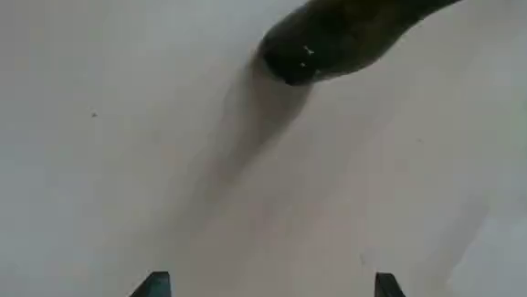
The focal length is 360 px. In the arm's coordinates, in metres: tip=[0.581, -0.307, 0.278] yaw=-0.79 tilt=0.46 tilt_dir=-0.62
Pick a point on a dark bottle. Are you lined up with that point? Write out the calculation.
Dark bottle: pixel (352, 22)
Going straight down, the gripper lands at: (183, 197)
Offset right in the picture: about 0.123 m
Offset up in the picture: about 0.167 m
Picture right, in the arm's axes = (cos(yaw), sin(yaw)) = (cos(-0.79), sin(-0.79)) = (0.704, -0.710)
Picture up, in the arm's axes = (-sin(yaw), cos(yaw)) = (0.710, 0.704)
Move = offset right * picture right + offset up * picture up = 0.123 * (0.704, -0.710) + 0.167 * (0.710, 0.704) = (0.205, 0.030) m
Target = tip + move = (0.581, -0.307) + (0.205, 0.030) = (0.786, -0.277) m
Length of the move = sqrt(0.205^2 + 0.030^2) = 0.207 m
Lined up (within 0.02 m)? 0.207 >= 0.02, so no
